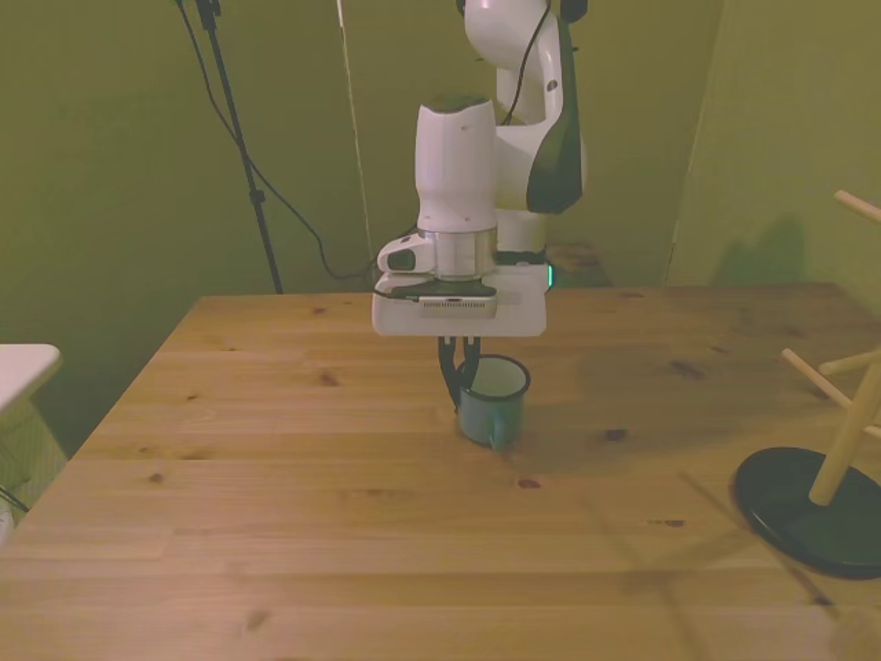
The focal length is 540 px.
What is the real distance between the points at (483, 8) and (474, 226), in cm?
31.1
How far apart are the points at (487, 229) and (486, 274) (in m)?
0.050
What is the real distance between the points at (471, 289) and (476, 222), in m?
0.081
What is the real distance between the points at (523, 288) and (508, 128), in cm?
18.3
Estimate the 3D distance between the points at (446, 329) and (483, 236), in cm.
12.0
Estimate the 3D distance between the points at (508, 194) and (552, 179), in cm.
5.3
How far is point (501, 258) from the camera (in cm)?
59.4
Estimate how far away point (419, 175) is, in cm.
55.1
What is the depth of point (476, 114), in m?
0.520
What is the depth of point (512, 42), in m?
0.662
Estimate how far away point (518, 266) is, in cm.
59.7
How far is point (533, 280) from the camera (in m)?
0.587
